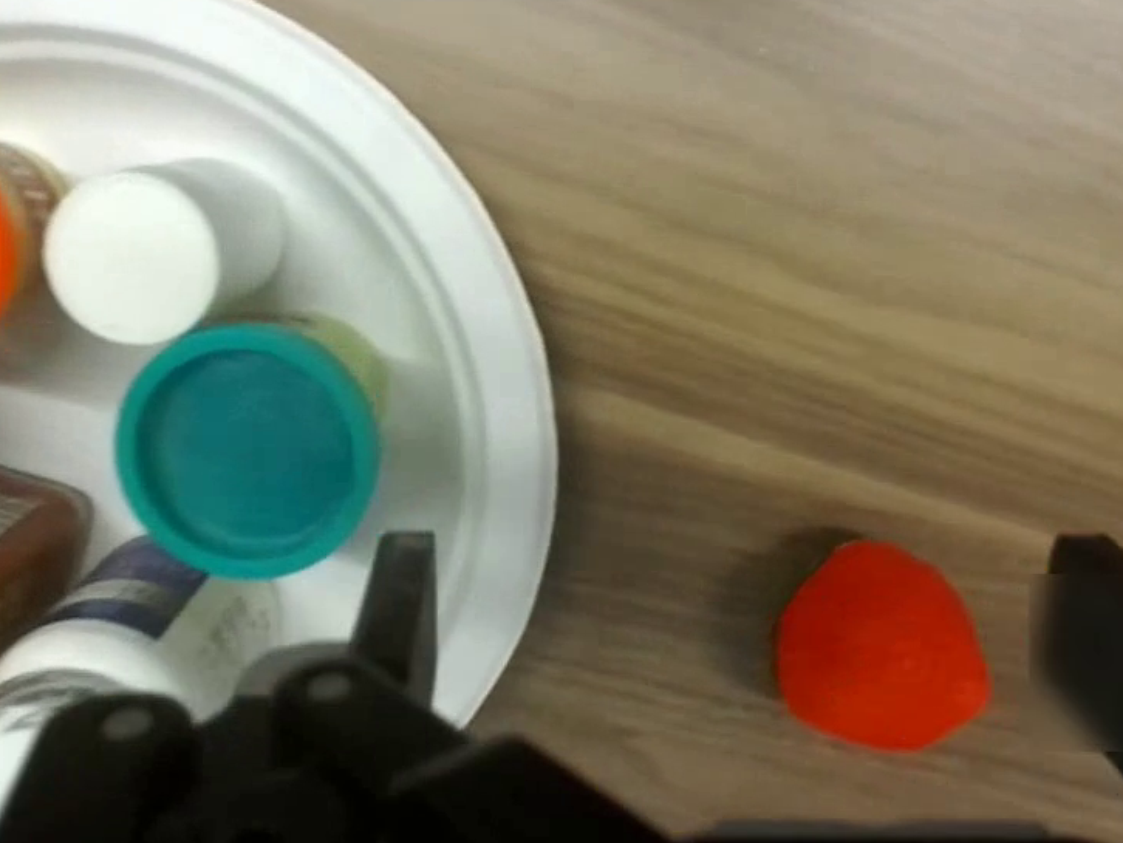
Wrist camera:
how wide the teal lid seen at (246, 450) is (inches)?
2.0

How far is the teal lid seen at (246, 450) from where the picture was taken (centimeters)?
22.3

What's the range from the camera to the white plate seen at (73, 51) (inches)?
9.5

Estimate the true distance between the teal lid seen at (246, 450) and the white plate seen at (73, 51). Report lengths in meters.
0.096

